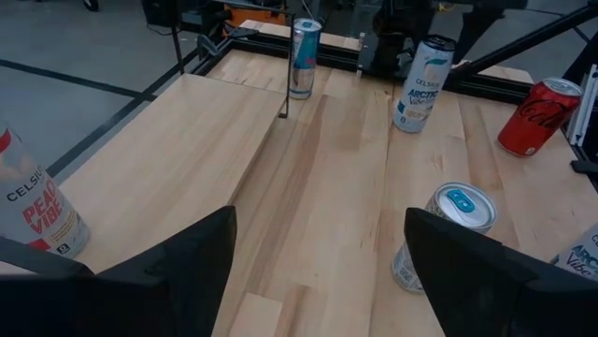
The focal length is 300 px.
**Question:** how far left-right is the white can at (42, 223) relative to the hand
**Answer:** left: 23.2 centimeters

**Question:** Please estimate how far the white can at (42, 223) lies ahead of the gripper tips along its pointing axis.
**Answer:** approximately 12.8 centimeters

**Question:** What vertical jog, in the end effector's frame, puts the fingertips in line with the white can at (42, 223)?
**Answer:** down: 7.3 centimeters

